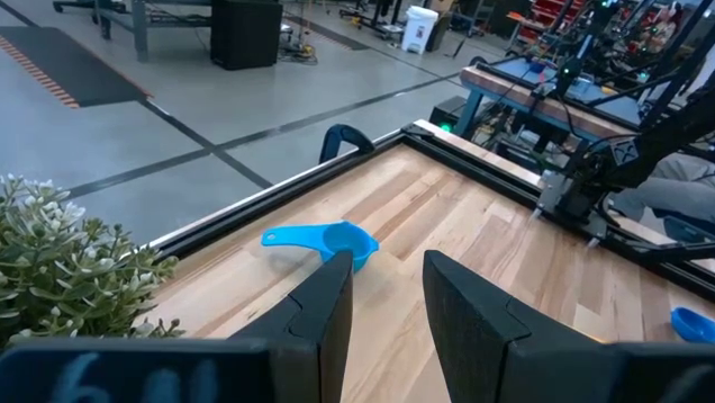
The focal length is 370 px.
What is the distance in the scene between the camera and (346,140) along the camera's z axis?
690 millimetres

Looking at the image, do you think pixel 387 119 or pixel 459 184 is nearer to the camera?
pixel 459 184

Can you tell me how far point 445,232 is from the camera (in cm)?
57.3

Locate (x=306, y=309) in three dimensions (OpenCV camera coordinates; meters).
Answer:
(-0.010, 0.020, 0.069)

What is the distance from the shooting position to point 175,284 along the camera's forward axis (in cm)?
37.9

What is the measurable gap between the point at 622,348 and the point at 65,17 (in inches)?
180.18

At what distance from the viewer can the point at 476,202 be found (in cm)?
68.0

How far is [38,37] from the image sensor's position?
111.58 inches

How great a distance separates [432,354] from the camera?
1.268ft

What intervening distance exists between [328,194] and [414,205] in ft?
0.48

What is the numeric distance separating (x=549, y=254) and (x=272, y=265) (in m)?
0.45

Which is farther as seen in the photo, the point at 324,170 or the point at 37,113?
the point at 37,113

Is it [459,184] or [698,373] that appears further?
[459,184]

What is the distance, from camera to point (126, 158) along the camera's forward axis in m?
1.91

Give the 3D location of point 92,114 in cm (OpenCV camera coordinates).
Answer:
(-157.9, -52.0, 216.5)

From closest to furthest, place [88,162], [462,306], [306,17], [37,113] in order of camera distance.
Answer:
[462,306]
[88,162]
[37,113]
[306,17]

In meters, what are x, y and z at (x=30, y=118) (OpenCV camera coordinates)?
(-1.787, -0.452, 1.987)

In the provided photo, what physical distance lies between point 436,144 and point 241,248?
0.54m

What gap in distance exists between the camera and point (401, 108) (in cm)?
354.7

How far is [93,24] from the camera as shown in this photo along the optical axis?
3.36m

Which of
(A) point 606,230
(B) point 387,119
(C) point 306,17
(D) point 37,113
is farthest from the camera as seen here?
(C) point 306,17

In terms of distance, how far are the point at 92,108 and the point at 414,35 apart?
14.090 ft

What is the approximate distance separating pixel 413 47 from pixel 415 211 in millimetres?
5315
